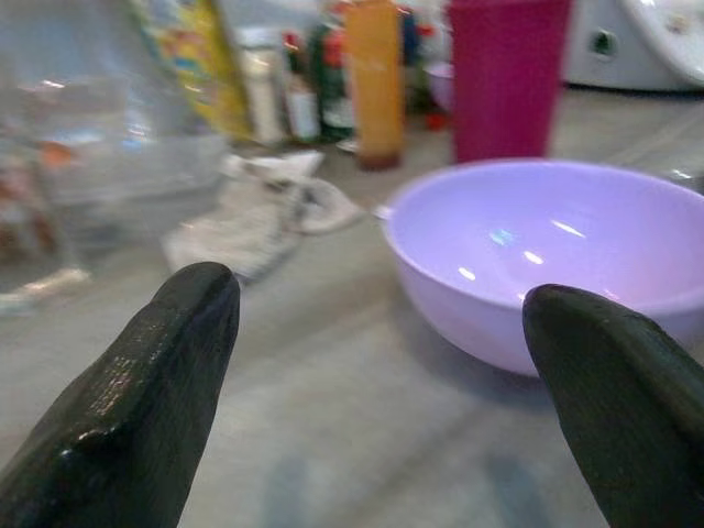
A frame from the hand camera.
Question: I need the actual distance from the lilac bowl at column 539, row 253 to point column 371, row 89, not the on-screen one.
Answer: Approx. 24.7 cm

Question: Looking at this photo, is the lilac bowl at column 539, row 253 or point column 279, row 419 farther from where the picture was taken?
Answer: The lilac bowl at column 539, row 253

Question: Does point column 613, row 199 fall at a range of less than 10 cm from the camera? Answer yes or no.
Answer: No

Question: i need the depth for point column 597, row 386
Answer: Approx. 7.4 cm

